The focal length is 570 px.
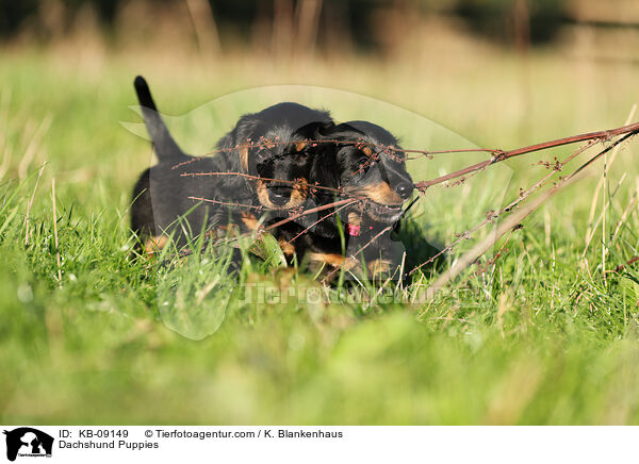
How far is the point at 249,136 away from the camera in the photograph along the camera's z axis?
87.7 inches

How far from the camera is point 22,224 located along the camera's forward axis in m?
2.17

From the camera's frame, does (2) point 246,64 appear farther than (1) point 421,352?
Yes

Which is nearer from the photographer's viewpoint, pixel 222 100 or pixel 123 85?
pixel 222 100

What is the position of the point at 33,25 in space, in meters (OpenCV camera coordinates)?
(-4.13, -2.99, 8.22)

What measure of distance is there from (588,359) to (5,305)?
5.43 ft

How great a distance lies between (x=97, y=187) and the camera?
3383 millimetres

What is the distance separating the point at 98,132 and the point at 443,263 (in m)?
3.67

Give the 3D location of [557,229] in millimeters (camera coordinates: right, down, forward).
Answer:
(1210, -14, 2891)

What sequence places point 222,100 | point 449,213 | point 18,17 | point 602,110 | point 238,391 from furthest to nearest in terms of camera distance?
point 18,17 > point 602,110 > point 449,213 > point 222,100 > point 238,391

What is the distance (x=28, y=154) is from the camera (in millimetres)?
3172

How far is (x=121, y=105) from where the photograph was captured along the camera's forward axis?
557cm

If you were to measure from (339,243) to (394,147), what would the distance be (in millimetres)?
479

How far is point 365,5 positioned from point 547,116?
38.5ft

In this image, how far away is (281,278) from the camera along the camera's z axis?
1959 mm

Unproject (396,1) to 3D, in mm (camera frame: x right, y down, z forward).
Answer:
(541, -1617, 3986)

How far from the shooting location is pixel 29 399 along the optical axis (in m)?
1.37

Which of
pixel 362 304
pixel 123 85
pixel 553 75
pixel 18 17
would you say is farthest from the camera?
pixel 18 17

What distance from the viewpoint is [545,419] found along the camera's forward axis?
1384 millimetres

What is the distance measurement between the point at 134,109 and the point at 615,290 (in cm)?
231

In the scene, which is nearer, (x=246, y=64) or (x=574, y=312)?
(x=574, y=312)

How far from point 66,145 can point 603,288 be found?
4.09 m

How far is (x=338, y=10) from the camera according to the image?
12.7m
